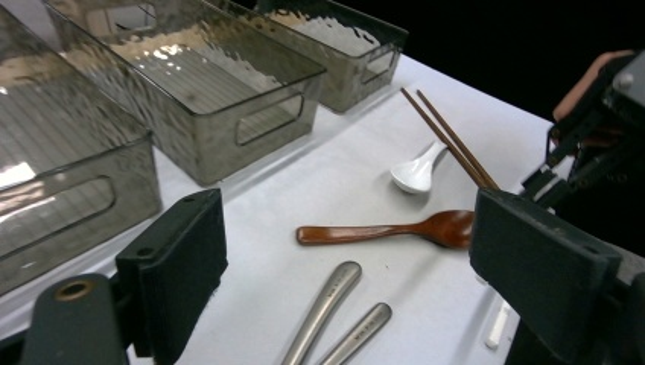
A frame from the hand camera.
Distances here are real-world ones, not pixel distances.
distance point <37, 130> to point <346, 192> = 29.1 cm.
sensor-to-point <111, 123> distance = 25.8 cm.
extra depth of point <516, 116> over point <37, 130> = 21.1 cm.
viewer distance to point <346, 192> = 32.0 cm.
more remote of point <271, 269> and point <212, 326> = Point <271, 269>.
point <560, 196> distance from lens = 26.7 cm.
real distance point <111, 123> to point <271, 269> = 17.0 cm.
